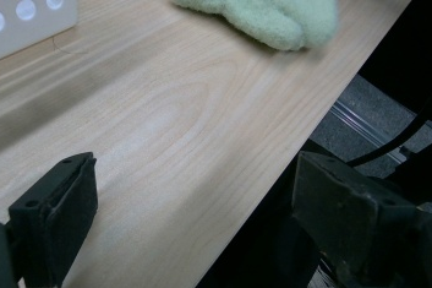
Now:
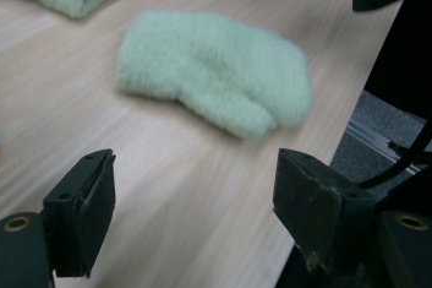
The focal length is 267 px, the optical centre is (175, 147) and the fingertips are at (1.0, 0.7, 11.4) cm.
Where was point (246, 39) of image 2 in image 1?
out of view
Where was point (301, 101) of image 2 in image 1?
[328, 24]
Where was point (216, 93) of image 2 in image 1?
[254, 9]
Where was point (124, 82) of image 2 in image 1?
out of view
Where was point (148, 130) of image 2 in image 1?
[194, 35]
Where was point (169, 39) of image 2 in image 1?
out of view
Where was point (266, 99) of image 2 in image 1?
[297, 16]
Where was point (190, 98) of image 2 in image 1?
[232, 11]
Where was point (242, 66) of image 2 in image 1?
out of view
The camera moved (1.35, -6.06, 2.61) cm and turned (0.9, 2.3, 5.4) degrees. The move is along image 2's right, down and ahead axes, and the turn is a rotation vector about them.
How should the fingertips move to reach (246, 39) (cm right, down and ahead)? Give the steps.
Match in image 1: out of view, so can't triangulate
Depth by eye ≈ 16.0 cm
Right of the camera = (x − centre x) × depth / focal length = (246 − 175) × 16.0 / 267 = 4.3 cm
Down from the camera = (y − centre y) × depth / focal length = (39 − 147) × 16.0 / 267 = -6.5 cm
Offset = (right, down, depth) − fingertips = (4.3, -6.5, 16.0) − (1.0, 0.7, 11.4) = (3.3, -7.2, 4.6) cm
Is that point where the fingertips would close? no
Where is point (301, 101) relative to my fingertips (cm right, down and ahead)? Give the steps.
Match in image 1: (328, 24)
Lens distortion: small
With the camera's turn undone = (328, 24) rotated by (-0.9, -2.3, -5.4) degrees = (301, 19)
Parallax in y = 19 − 101 = -82 px
Pixels from centre = 19 − 147 = -128 px
Depth = (focal length × move down − pixels from centre × move ahead) / parallax = (267 × (-6.06) − (-128) × 2.61) / (-82) = (-1618.02 − (-334.08)) / (-82) = -1283.94 / (-82) = 15.7 cm
Right of the camera = (x − centre x) × depth / focal length = (301 − 175) × 15.7 / 267 = 7.4 cm
Down from the camera = (y − centre y) × depth / focal length = (101 − 147) × 15.7 / 267 = -2.7 cm
Offset = (right, down, depth) − fingertips = (7.4, -2.7, 15.7) − (1.0, 0.7, 11.4) = (6.4, -3.4, 4.3) cm
Is that point where the fingertips would close? no
